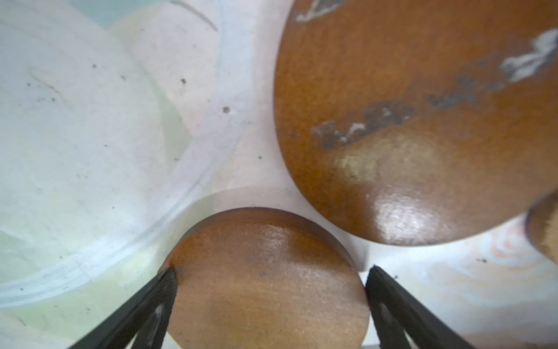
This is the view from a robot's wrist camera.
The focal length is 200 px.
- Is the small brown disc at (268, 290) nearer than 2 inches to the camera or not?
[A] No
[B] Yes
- A
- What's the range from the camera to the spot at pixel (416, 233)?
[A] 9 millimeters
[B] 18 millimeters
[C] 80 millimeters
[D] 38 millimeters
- C
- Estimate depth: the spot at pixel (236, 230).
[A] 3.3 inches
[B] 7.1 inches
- A
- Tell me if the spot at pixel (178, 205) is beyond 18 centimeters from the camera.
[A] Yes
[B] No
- B
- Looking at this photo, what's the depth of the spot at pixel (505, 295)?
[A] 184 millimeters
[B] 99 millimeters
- B
